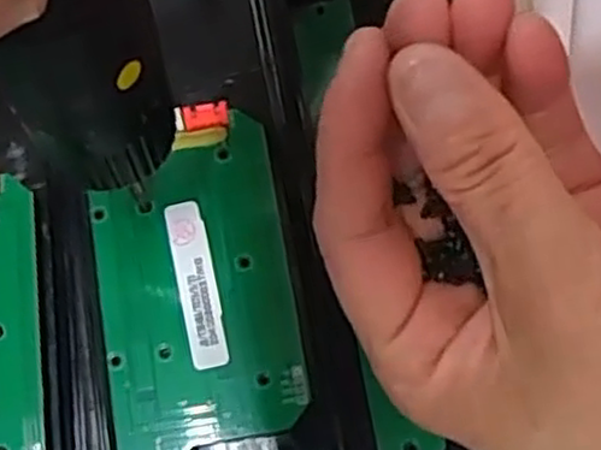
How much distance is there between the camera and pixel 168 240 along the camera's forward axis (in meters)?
0.244

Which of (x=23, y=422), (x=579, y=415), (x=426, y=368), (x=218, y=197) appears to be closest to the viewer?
(x=579, y=415)

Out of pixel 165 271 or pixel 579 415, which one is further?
pixel 165 271

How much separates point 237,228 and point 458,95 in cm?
10.3

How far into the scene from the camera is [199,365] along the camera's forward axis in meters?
0.231

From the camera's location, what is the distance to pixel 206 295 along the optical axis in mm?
239

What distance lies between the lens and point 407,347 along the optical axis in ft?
0.575

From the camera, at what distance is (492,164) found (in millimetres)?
157

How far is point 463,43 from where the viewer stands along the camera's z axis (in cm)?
16.3

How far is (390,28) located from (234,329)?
0.105 metres

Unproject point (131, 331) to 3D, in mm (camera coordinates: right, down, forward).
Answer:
(-48, 30, 236)

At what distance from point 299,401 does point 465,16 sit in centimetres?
11.4

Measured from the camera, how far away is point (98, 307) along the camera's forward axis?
9.38 inches

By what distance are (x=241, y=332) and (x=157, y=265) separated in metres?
0.032

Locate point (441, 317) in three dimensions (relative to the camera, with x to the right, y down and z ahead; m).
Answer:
(0.029, 0.019, 0.176)

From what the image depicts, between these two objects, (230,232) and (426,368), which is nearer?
(426,368)

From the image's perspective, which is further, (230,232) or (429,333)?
(230,232)

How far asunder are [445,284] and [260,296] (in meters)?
0.074

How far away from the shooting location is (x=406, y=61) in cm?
15.8

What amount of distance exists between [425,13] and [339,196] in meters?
0.038

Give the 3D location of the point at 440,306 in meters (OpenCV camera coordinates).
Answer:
(0.029, 0.017, 0.177)

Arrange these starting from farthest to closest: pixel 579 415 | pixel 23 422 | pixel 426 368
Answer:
pixel 23 422
pixel 426 368
pixel 579 415

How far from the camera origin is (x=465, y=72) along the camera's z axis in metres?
0.158
